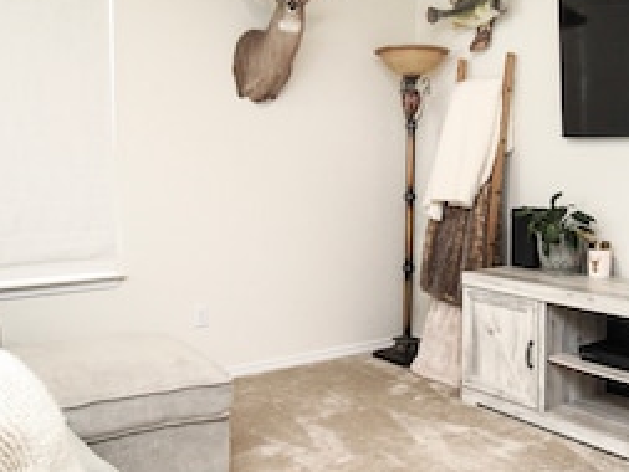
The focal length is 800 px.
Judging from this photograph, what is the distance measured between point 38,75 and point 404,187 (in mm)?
2166

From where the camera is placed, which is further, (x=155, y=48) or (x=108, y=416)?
(x=155, y=48)

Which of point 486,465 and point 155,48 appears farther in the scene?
point 155,48

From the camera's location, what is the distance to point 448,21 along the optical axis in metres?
4.49

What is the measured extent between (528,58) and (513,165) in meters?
0.56

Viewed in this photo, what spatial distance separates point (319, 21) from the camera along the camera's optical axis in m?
4.41

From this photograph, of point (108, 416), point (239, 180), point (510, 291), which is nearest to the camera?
point (108, 416)

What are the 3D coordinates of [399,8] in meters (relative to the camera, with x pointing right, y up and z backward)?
(0.51, 1.35, -4.71)

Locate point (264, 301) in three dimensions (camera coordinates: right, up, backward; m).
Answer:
(-0.26, -0.36, -4.35)

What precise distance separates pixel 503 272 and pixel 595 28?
1.22m

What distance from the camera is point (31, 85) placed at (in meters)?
3.65

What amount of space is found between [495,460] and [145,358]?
1.39 meters

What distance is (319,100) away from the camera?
444cm

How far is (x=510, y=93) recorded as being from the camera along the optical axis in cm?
415

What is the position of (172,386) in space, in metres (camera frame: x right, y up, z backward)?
(-0.47, -0.51, -2.75)

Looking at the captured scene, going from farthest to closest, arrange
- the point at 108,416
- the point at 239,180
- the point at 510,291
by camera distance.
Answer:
the point at 239,180
the point at 510,291
the point at 108,416

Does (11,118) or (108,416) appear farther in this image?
(11,118)

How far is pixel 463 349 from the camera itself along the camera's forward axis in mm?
3813

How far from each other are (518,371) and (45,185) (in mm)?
2290

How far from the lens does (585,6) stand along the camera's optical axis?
3644 millimetres

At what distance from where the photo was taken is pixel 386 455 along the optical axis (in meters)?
3.13

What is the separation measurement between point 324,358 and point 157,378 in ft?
6.23

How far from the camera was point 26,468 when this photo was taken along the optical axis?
1123 mm
